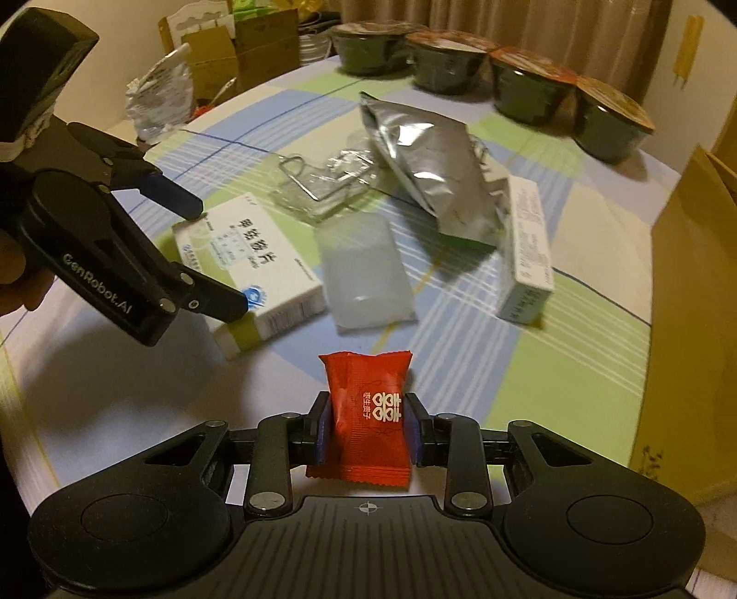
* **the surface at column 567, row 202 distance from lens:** 0.295 m
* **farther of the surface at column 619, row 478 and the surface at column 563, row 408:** the surface at column 563, row 408
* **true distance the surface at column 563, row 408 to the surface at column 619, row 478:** 0.139 m
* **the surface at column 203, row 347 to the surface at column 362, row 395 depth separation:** 0.071 m
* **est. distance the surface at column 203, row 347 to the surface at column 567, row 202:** 0.350 m
